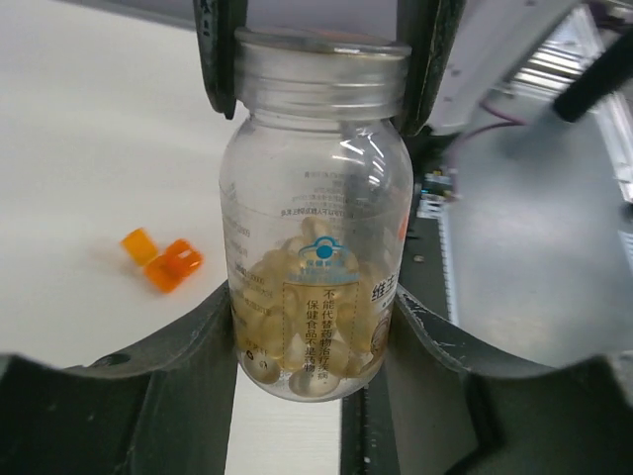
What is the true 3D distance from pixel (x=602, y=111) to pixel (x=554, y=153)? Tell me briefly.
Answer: Straight-line distance, pixel (x=602, y=111) to pixel (x=554, y=153): 8.2 inches.
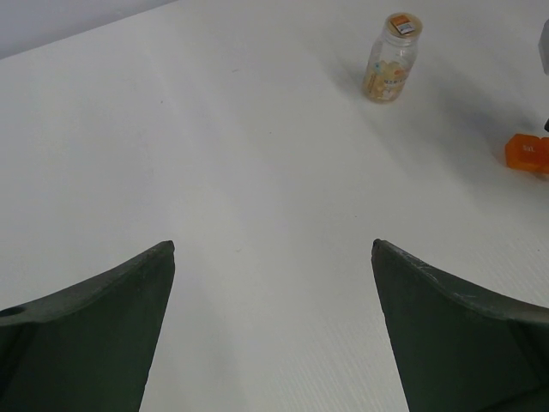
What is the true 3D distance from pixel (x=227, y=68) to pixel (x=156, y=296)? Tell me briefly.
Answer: Straight-line distance, pixel (x=227, y=68) to pixel (x=156, y=296): 15.6 inches.
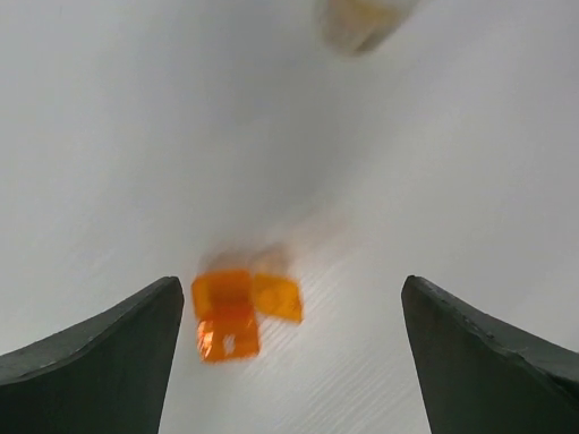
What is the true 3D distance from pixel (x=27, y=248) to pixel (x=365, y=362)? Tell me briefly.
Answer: Straight-line distance, pixel (x=27, y=248) to pixel (x=365, y=362): 9.8 inches.
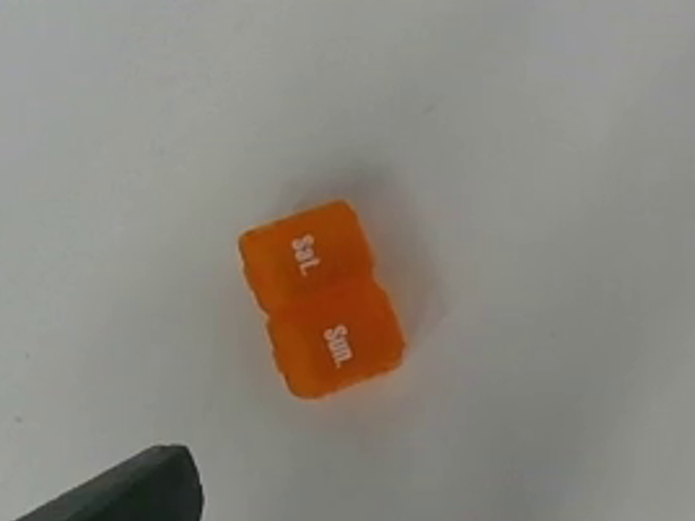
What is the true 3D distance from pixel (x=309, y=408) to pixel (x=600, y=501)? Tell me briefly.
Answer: Straight-line distance, pixel (x=309, y=408) to pixel (x=600, y=501): 4.1 inches.
